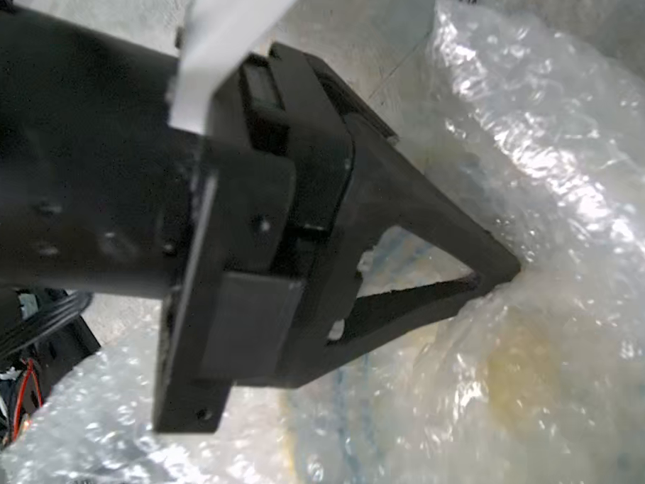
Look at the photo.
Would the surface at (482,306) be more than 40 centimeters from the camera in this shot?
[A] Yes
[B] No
B
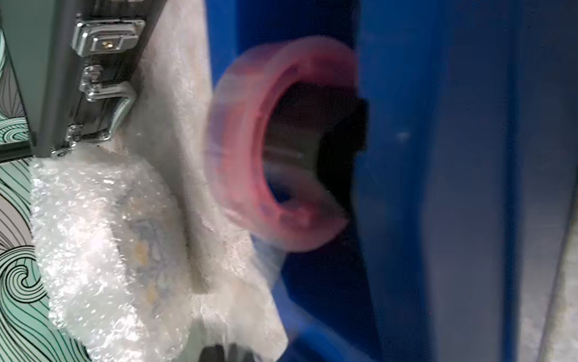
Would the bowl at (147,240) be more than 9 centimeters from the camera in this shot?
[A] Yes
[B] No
A
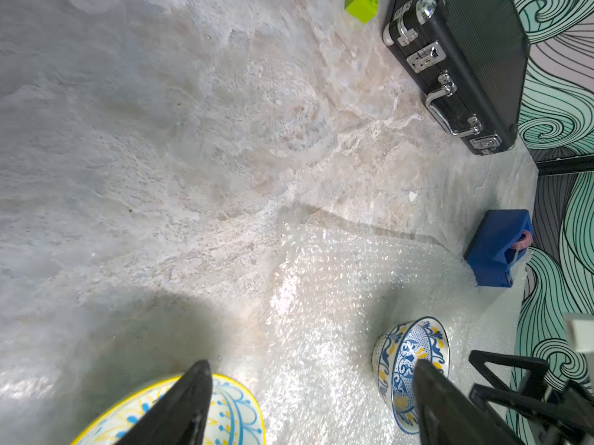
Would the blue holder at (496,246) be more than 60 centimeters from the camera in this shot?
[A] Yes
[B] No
B
